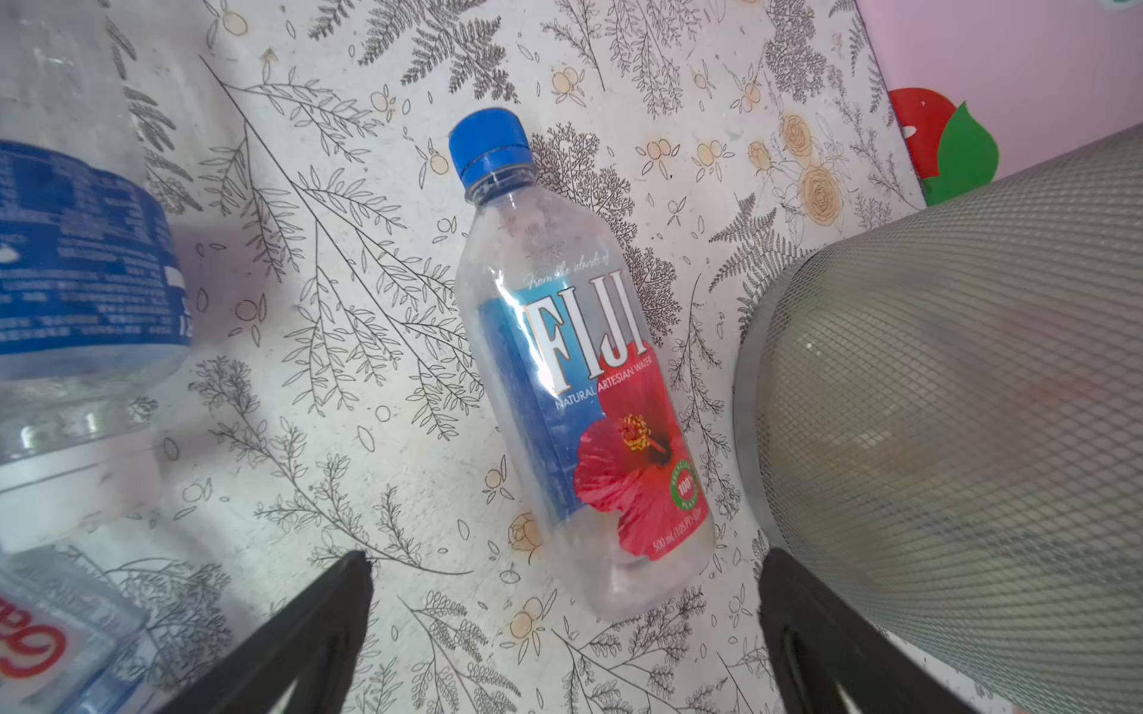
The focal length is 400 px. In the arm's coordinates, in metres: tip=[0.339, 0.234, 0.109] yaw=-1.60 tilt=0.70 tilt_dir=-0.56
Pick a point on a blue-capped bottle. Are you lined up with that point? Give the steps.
Blue-capped bottle: at (569, 368)
Spot straight below the gripper: (484, 495)
Offset right in the image ≈ 0.013 m
Offset up in the image ≈ 0.049 m
Image right, in the arm's axes = (cos(yaw), sin(yaw)) = (cos(-1.60), sin(-1.60)) = (-0.029, -1.000)
Image up, in the arm's axes = (-sin(yaw), cos(yaw)) = (1.000, -0.029)
Move = offset right × image right + offset up × image up = 0.013 × (-0.029, -1.000) + 0.049 × (1.000, -0.029) = (0.049, -0.014) m
Goal = tip + move = (0.339, 0.234) + (0.049, -0.014) = (0.388, 0.220) m
Distance to move = √(0.049² + (-0.014)²) = 0.051 m
Lined up (within 0.02 m)? 0.051 ≥ 0.02, so no
